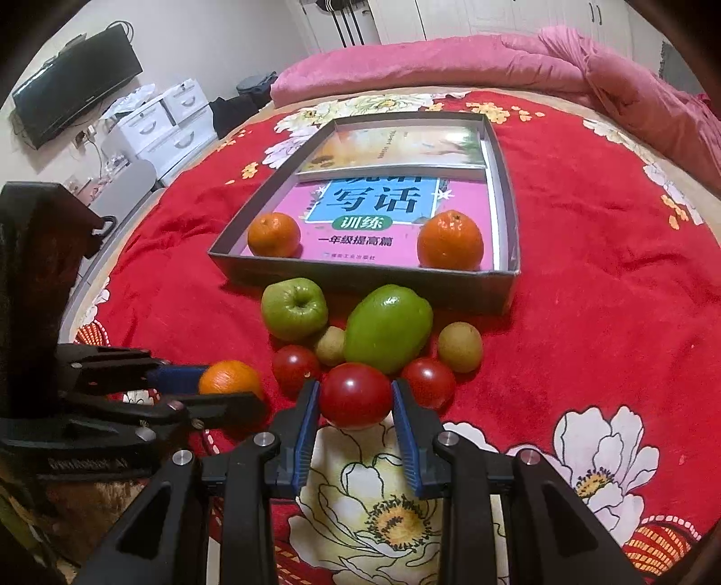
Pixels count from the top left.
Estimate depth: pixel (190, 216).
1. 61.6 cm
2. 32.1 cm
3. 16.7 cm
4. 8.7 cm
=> 2
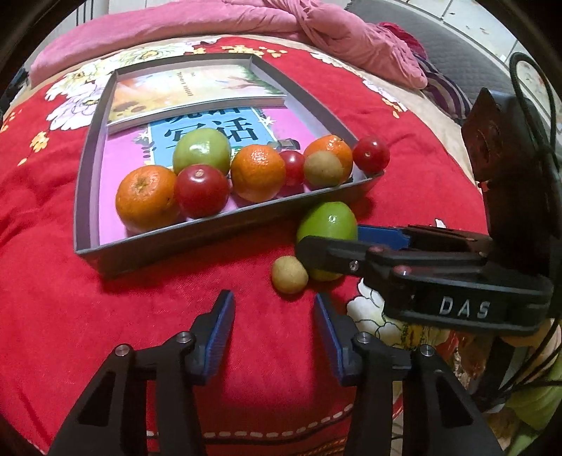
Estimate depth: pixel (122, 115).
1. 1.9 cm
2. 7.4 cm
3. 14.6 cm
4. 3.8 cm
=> 3
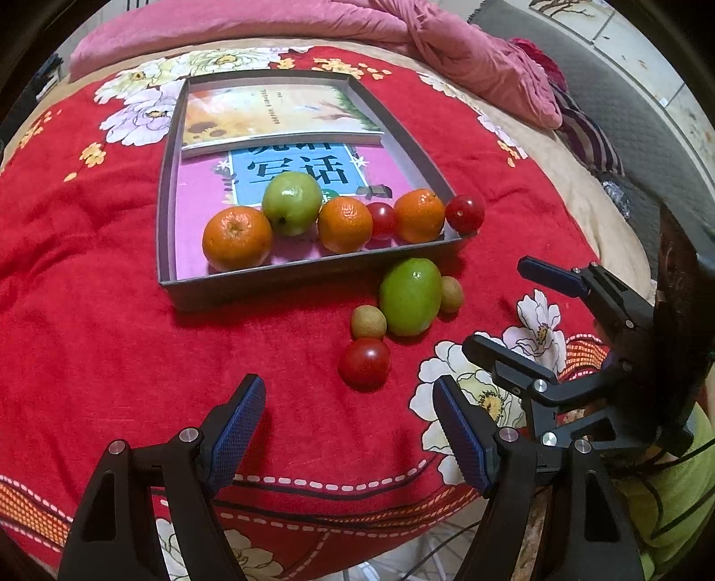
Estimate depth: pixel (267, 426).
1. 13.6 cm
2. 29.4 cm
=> 1
